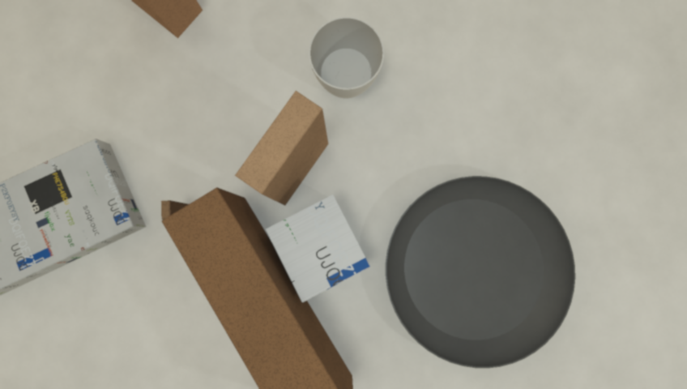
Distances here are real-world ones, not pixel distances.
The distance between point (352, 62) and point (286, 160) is 17 cm.
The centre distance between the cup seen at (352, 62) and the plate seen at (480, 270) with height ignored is 23 cm.
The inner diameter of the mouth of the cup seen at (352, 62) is 6 cm.
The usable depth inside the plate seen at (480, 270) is 2 cm.
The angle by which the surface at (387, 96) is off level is 0°.
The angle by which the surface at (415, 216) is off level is 40°.
